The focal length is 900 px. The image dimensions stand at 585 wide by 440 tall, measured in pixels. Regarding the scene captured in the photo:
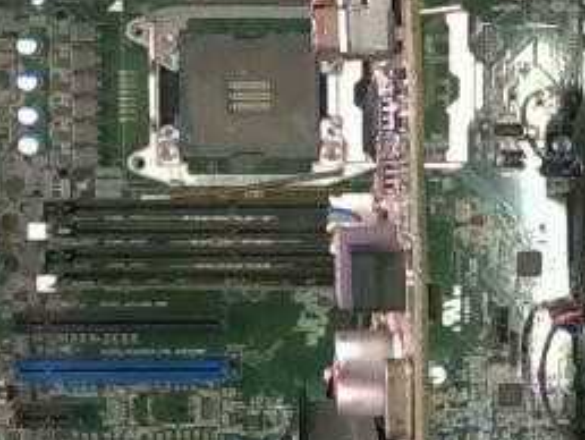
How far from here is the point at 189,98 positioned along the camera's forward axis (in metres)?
0.379

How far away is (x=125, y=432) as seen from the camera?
1.279 ft

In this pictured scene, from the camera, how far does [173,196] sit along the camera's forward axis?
38.3cm

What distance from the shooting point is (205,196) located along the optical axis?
0.382m

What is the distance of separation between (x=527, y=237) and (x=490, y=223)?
0.056 feet

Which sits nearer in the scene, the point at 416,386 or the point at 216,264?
the point at 416,386

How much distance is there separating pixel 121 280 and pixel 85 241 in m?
0.022

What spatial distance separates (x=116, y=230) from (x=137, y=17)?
0.090 metres

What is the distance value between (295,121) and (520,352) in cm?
14.0

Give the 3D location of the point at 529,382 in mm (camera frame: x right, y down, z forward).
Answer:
(104, 71, 389)

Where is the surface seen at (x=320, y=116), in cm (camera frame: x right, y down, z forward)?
(1.2, -4.4, 37.9)

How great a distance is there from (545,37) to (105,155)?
0.194 m

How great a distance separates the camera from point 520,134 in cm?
37.1

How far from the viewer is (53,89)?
0.380 meters

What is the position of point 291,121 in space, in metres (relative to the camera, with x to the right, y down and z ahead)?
(0.000, -0.042, 0.380)

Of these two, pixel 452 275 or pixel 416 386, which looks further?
pixel 452 275

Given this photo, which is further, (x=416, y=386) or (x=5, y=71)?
(x=5, y=71)

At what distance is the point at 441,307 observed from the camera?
0.387 meters

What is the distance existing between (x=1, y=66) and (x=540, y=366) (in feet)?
0.868

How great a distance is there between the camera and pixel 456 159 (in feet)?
1.103

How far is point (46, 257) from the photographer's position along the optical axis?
371 millimetres
